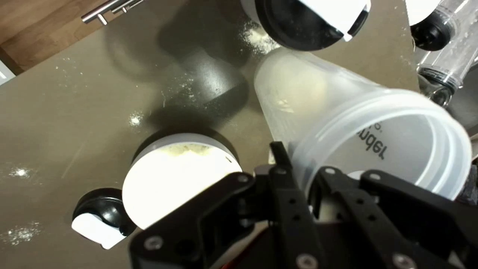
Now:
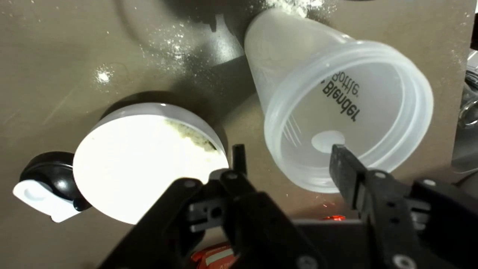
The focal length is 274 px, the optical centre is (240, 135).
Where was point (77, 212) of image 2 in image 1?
[123, 237]
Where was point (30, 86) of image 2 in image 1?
[79, 137]
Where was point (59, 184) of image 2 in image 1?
[106, 215]
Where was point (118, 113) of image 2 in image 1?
[151, 147]
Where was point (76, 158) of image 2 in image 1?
[124, 188]
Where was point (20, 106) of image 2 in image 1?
[71, 154]
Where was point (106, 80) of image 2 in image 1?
[137, 122]
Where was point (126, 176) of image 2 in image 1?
[163, 196]
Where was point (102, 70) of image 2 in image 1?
[134, 116]
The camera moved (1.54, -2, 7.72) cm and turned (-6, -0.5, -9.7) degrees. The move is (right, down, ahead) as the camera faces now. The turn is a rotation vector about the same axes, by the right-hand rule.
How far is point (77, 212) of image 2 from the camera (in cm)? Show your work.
Match in image 1: (123, 237)
Lens distortion: small
With the camera's turn undone = (123, 237) rotated by (6, 0.5, 9.7) degrees = (116, 185)
Disparity in x = 116 - 77 = 39 px
Pixels from centre = 116 - 240 = -124 px
Depth = (focal length * move right - pixels from centre * move ahead) / disparity = (274 * 1.54 - (-124) * 7.72) / 39 = (421.96 - (-957.28)) / 39 = 1379.24 / 39 = 35.4 cm
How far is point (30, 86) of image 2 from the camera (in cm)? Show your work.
Match in image 1: (79, 137)
Lens distortion: small
With the camera's turn undone = (79, 137) rotated by (6, 0.5, 9.7) degrees = (85, 81)
Disparity in x = 85 - 30 = 55 px
Pixels from centre = 85 - 240 = -155 px
Depth = (focal length * move right - pixels from centre * move ahead) / disparity = (274 * 1.54 - (-155) * 7.72) / 55 = (421.96 - (-1196.6)) / 55 = 1618.56 / 55 = 29.4 cm
